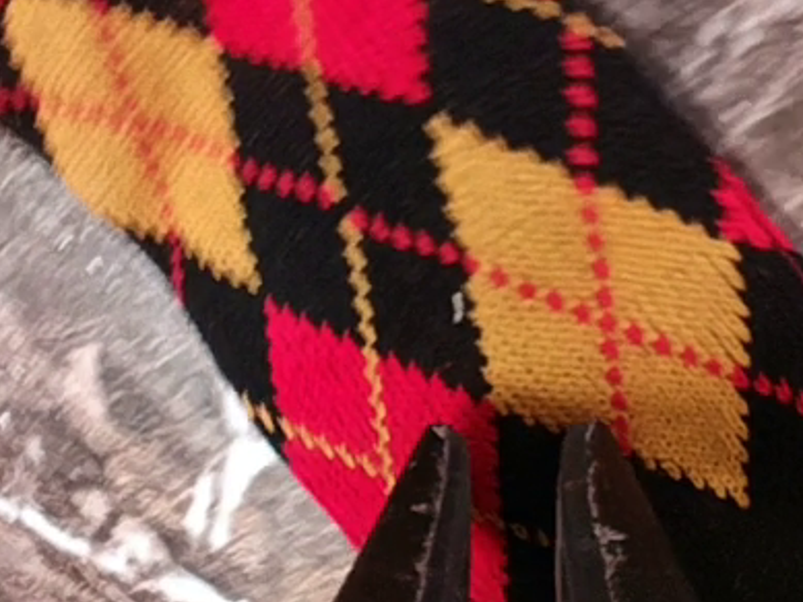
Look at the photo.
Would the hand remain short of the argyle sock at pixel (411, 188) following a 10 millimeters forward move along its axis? yes
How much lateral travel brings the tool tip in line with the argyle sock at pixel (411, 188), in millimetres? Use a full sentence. The off-center distance of the argyle sock at pixel (411, 188) from the gripper centerline is 14 millimeters to the left.
